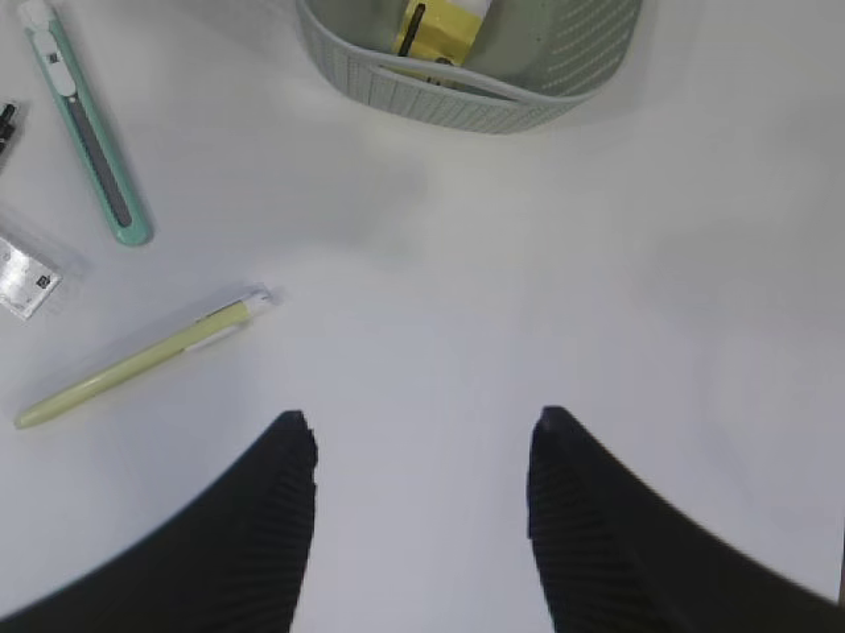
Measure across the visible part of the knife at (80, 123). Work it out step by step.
Real size: about 1.7 cm
Edge pixels: (68, 129), (100, 115)
Apparent size = sqrt((100 - 68)^2 + (129 - 115)^2) = 35 px
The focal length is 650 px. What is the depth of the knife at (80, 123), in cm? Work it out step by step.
Depth = focal length * real size / apparent size = 650 * 1.7 / 35 = 31.6 cm
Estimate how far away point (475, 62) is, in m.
0.361
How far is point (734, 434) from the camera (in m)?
0.373
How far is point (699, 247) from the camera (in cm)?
37.8
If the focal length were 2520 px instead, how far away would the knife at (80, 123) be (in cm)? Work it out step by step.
Depth = focal length * real size / apparent size = 2520 * 1.7 / 35 = 122.4 cm
